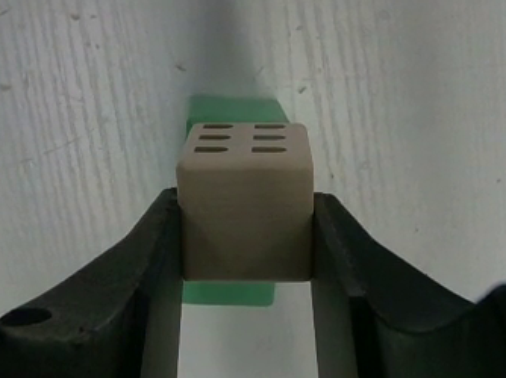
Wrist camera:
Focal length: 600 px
Decreasing the gripper's distance from the green block at <208, 109> requires a lateral move to the left.
The tan cube at <244, 174> reaches the green block at <208, 109> after moving, by the camera's directions, 0.01 metres to the left, 0.01 metres up and 0.07 metres forward.
